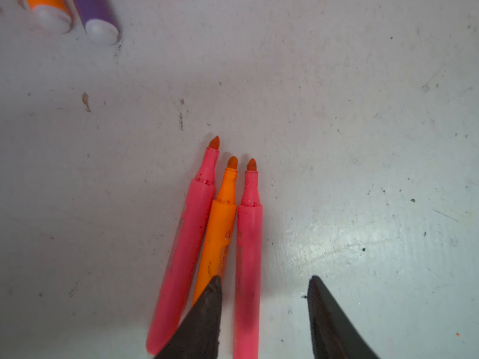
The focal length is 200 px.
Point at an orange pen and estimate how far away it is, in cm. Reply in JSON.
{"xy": [223, 209], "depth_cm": 11.6}
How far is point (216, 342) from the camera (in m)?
0.082
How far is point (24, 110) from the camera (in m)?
0.119
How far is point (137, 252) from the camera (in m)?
0.125
